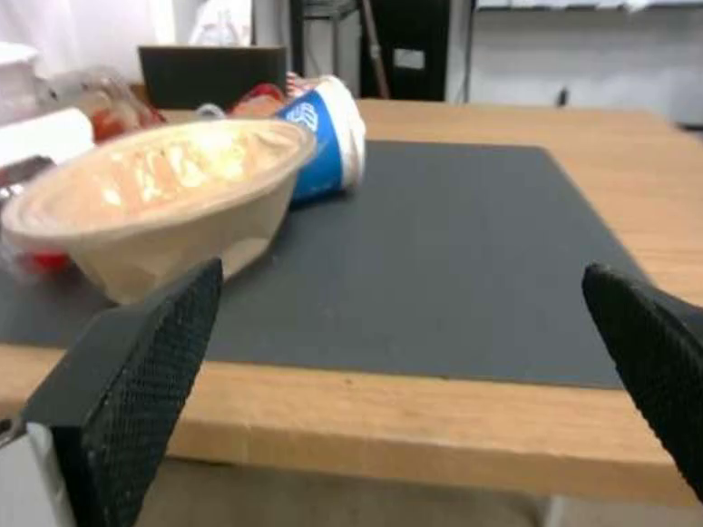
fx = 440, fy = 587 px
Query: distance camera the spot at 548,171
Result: 458mm
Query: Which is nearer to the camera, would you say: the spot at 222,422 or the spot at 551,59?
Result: the spot at 222,422
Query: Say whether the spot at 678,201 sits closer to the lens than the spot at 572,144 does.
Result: yes
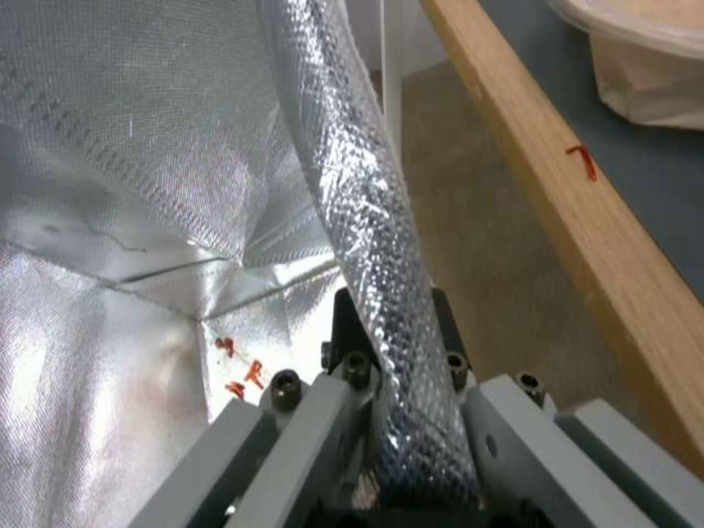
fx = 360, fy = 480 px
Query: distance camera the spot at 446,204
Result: 1125mm
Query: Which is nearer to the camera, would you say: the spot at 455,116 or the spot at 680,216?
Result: the spot at 680,216
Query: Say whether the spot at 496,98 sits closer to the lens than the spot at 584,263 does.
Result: no
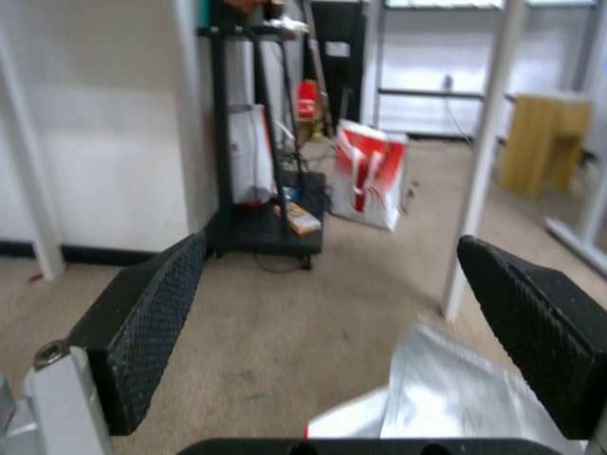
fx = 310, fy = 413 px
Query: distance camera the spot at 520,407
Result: 296mm
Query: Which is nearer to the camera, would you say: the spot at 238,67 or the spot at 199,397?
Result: the spot at 199,397
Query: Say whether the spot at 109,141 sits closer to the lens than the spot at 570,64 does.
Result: yes
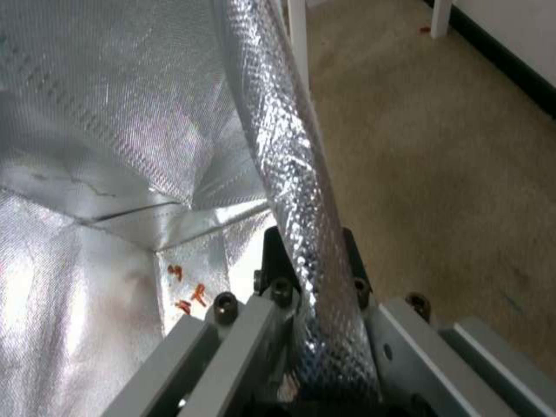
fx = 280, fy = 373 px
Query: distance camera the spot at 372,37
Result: 1055mm
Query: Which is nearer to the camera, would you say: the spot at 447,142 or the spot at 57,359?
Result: the spot at 57,359
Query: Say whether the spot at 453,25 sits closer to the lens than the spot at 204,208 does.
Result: no
